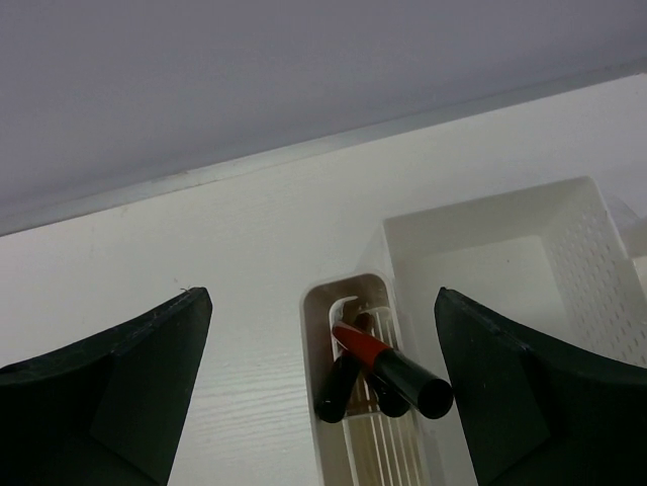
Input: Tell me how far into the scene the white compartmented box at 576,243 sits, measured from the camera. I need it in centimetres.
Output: 24.5 cm
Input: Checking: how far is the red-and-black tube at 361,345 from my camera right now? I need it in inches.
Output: 7.1 in
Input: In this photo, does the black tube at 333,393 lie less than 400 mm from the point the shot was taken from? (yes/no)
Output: Yes
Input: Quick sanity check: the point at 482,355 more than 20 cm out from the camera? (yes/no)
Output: No
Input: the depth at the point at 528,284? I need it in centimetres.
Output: 29.4 cm
